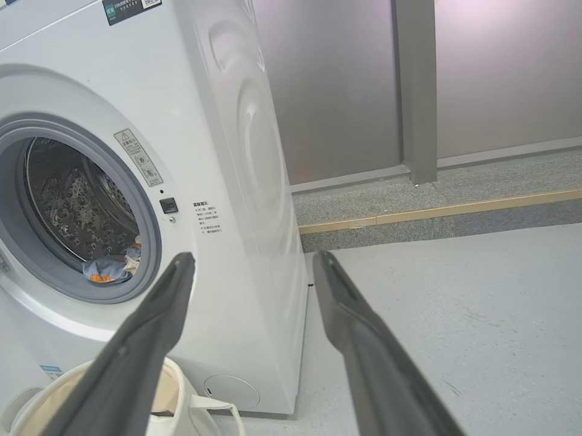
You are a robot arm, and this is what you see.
> Out of pixel 100,238 and pixel 288,42, which one is the farther away?
pixel 288,42
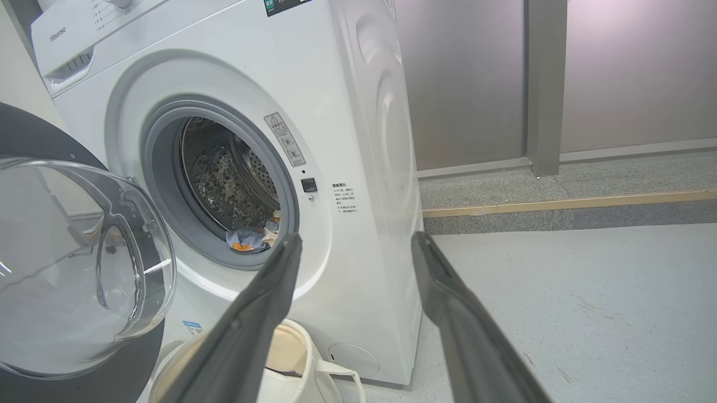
> Out of pixel 470,81 and pixel 75,357, which one is the farther away?
pixel 470,81
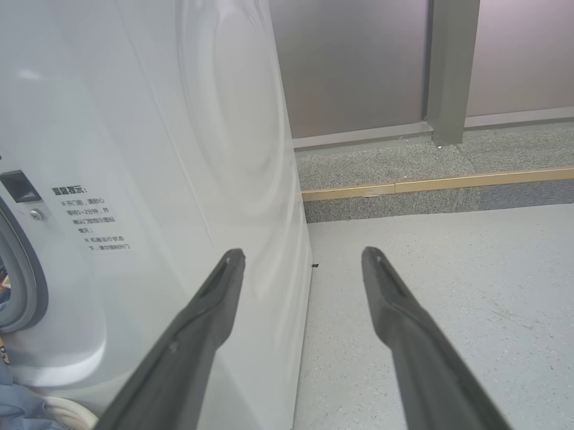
> Out of pixel 198,318 and pixel 218,142, which one is the farther away?
pixel 218,142
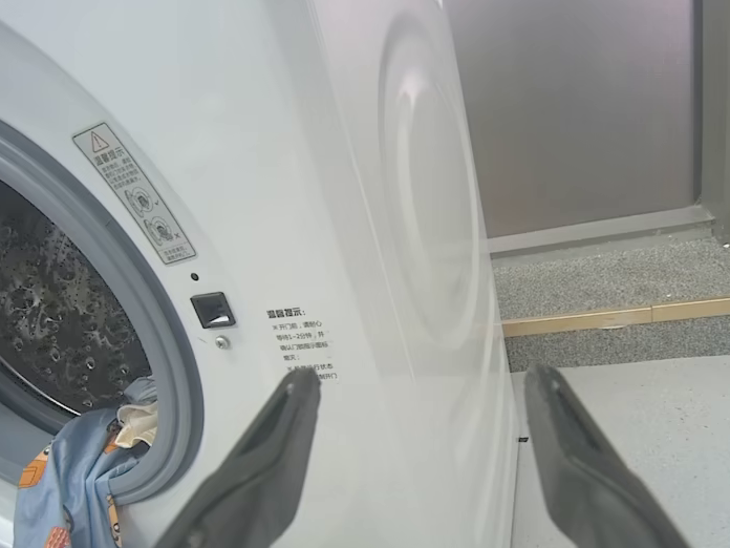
> Out of pixel 448,298 and pixel 553,143, which one is the farther away?
pixel 553,143
